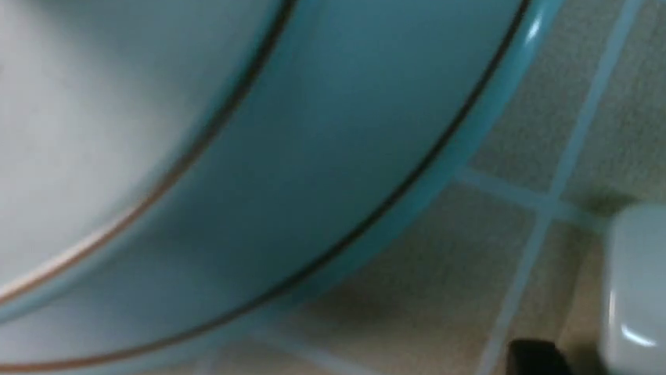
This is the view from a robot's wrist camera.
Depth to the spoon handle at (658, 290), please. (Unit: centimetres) 11.3
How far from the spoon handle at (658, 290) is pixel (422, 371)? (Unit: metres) 0.044
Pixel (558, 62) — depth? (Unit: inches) 4.8
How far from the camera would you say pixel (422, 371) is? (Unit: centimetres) 12.9
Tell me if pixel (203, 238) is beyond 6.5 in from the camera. no
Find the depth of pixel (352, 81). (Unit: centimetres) 11.2
